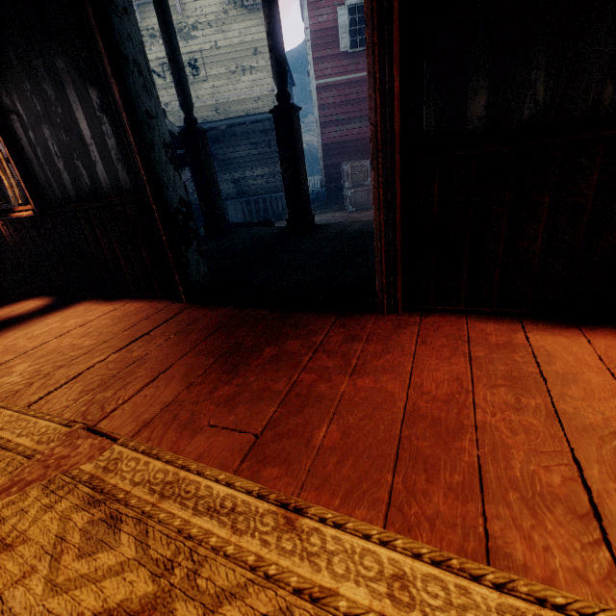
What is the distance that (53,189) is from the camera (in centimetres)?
267

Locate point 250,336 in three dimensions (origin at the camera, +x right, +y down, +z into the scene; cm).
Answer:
(-34, 17, 185)

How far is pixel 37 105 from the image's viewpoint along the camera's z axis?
2.34 m

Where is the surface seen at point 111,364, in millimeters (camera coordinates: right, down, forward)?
(-1134, 324, 1774)

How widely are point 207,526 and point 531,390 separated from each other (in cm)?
120

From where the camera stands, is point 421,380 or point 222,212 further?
point 222,212

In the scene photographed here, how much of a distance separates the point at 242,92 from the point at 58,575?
52.0ft

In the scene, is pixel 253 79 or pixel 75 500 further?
pixel 253 79

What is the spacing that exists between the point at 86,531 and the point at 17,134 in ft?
10.5

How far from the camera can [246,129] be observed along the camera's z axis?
11812mm

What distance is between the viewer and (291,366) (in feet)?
4.97

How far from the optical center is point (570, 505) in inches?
31.0

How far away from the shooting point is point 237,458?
1.06 meters

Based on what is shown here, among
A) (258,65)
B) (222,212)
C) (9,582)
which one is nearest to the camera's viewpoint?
(9,582)

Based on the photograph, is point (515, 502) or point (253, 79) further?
point (253, 79)

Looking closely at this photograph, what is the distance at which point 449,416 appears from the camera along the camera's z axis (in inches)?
43.4

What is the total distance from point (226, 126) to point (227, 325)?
40.3 feet

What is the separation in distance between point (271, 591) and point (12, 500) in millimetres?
931

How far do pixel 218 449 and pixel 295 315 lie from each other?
3.49ft

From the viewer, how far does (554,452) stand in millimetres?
923

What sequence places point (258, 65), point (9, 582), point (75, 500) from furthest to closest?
point (258, 65)
point (75, 500)
point (9, 582)

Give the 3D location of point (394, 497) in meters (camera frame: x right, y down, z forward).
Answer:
(0.24, 0.53, 0.87)

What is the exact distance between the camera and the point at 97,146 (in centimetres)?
229
